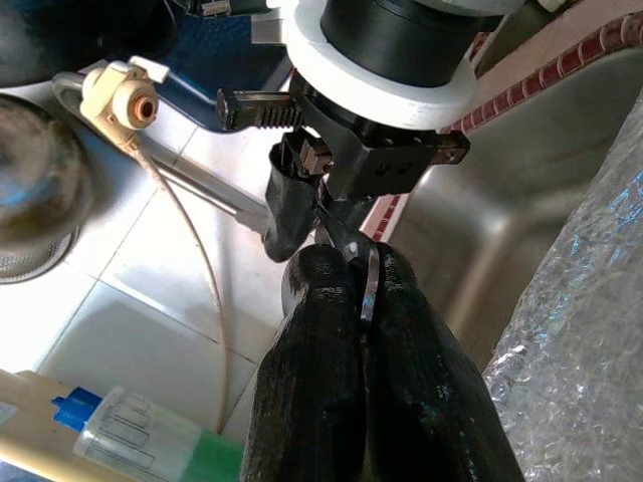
Find the difference in distance from the camera, the point at column 601, row 41 versus the point at column 333, row 265. Answer in meters. Digits only.
0.189
Find the difference in distance from the camera, the point at column 119, row 107 versus the point at column 428, row 305. Answer in meters. Digits only.
0.268
Find the difference in distance from the camera, the point at column 589, row 105 versus the point at column 316, row 300. Answer in meters. Digits only.
0.247
